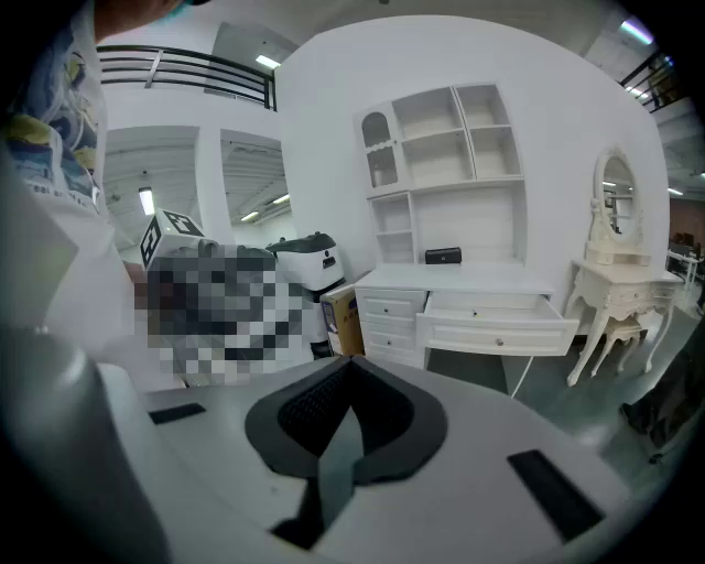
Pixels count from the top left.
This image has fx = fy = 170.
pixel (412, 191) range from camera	37.5 in.
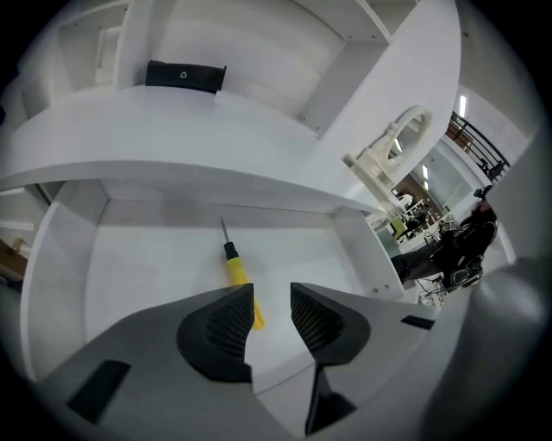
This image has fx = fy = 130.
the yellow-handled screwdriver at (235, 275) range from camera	5.9 in.
